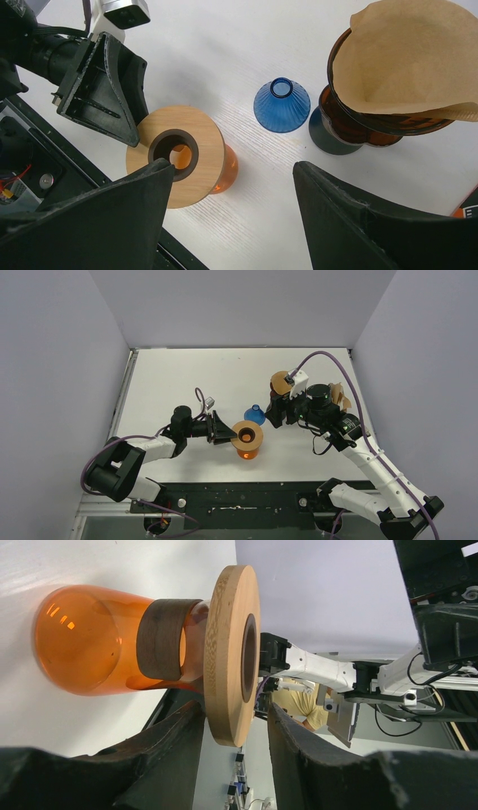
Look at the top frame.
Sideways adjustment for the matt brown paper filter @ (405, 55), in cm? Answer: right by 15.0 centimeters
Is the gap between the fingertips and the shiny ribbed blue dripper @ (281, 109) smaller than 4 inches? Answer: no
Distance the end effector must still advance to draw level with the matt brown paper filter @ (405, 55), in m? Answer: ~0.106 meters
